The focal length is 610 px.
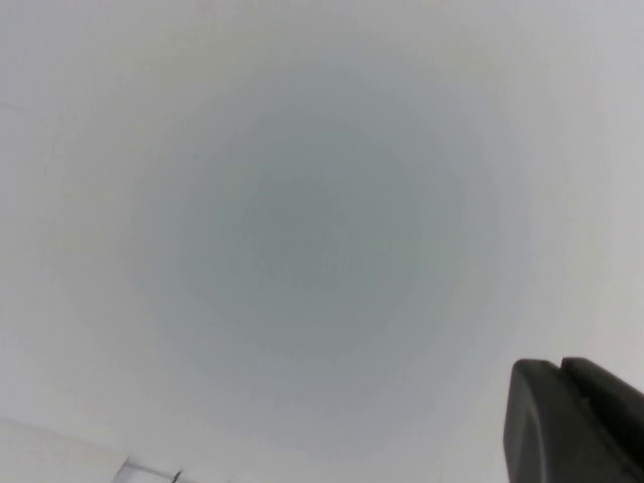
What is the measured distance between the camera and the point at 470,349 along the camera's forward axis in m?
0.54

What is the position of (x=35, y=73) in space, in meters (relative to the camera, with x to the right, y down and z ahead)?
(-0.241, -0.150, 0.523)

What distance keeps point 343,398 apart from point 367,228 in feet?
0.54

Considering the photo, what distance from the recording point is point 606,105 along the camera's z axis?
0.48m

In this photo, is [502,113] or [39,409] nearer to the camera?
[502,113]

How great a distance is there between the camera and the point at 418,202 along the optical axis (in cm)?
51.3

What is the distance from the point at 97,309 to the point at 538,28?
446 mm

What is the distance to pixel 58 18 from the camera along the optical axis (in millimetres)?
511

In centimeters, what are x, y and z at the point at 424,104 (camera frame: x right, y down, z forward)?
(8.6, -11.8, 49.3)

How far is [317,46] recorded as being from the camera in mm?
493

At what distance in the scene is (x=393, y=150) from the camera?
50.4 cm

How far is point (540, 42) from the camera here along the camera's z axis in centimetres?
47.2

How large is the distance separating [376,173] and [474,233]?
0.319 ft

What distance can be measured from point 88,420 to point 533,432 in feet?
1.87

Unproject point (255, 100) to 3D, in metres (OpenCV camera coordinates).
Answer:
(-0.053, -0.125, 0.508)

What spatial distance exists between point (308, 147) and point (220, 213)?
0.318ft

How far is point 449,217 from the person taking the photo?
1.684 ft

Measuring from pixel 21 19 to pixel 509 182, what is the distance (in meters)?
0.43

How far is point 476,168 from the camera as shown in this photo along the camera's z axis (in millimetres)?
501
